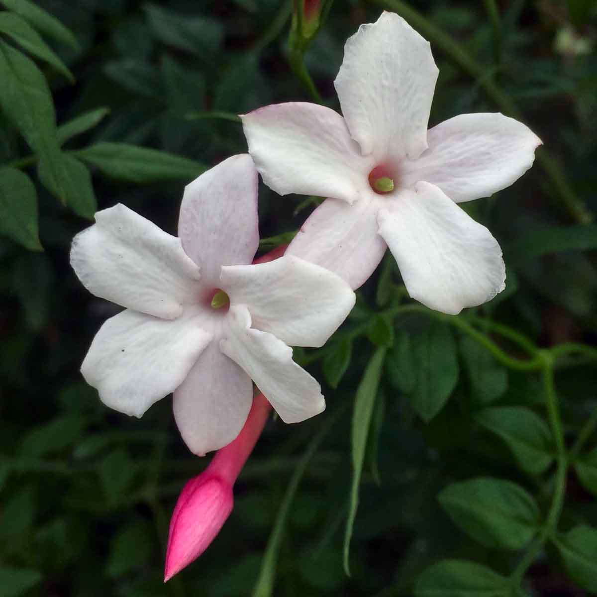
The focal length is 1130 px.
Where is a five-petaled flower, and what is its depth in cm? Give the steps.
Location: (392, 172)
Endpoints: (335, 81), (495, 294)
Size in pixels = √((495 − 335)² + (294 − 81)²) = 266 px
Physical size ≈ 3.1 cm
Distance = focal length × physical size / size in pixels = 1130 × 3.1 / 266 = 13.2 cm
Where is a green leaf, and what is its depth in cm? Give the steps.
Location: (361, 437)
Endpoints: (346, 571), (378, 349)
Size in pixels = √((378 − 346)² + (571 − 349)²) = 224 px
Physical size ≈ 2.9 cm
Distance = focal length × physical size / size in pixels = 1130 × 2.9 / 224 = 14.6 cm
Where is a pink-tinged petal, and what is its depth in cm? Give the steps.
Location: (387, 89)
Endpoints: (385, 12), (390, 157)
Size in pixels = √((390 − 385)² + (157 − 12)²) = 145 px
Physical size ≈ 1.7 cm
Distance = focal length × physical size / size in pixels = 1130 × 1.7 / 145 = 13.2 cm
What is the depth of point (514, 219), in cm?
21.3
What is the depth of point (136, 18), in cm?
20.2
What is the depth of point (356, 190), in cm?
13.7
